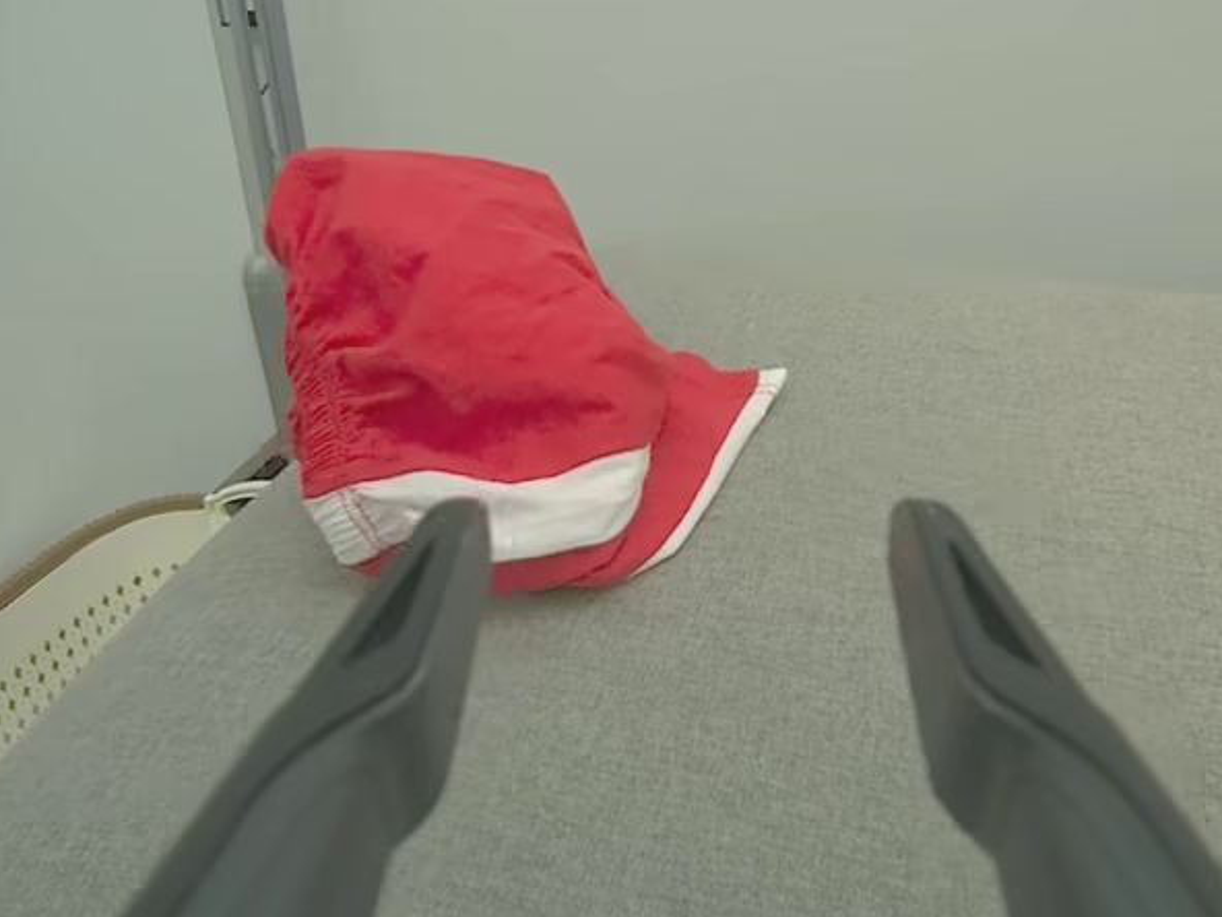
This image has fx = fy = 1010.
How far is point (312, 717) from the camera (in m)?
0.077
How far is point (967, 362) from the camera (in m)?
0.431
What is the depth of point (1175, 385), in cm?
41.3
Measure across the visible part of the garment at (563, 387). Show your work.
True size ≈ 17.2 cm
Edges: (288, 343), (760, 419)
Apparent size = √((760 - 288)² + (419 - 343)²) = 478 px
